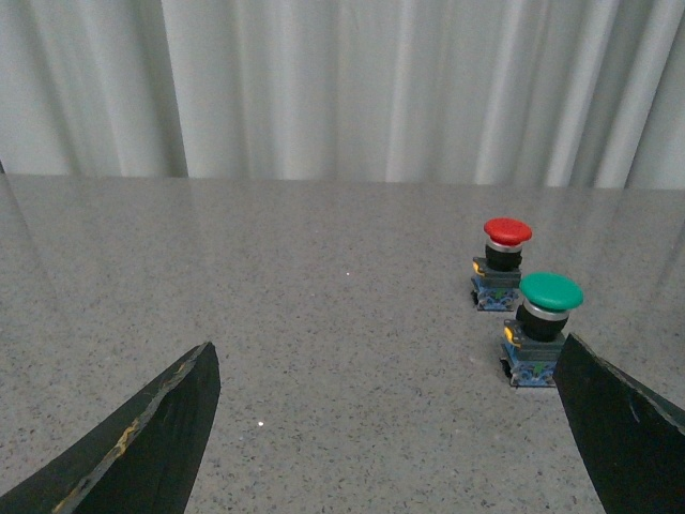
The surface at (229, 428) and the surface at (585, 38): which one is nearer to the camera?
[A] the surface at (229, 428)
[B] the surface at (585, 38)

A

The surface at (347, 395) and the surface at (75, 71): which one is nearer to the camera?
[A] the surface at (75, 71)
[B] the surface at (347, 395)

B

What depth does the camera see the surface at (110, 142) at?
[A] 121.2 centimeters
[B] 20.3 centimeters
[C] 36.8 centimeters
[D] 66.8 centimeters

D

Distance of the surface at (75, 71) relative to the surface at (229, 428)?
[A] 62.0 centimeters
[B] 24.5 centimeters
[C] 39.0 centimeters

A

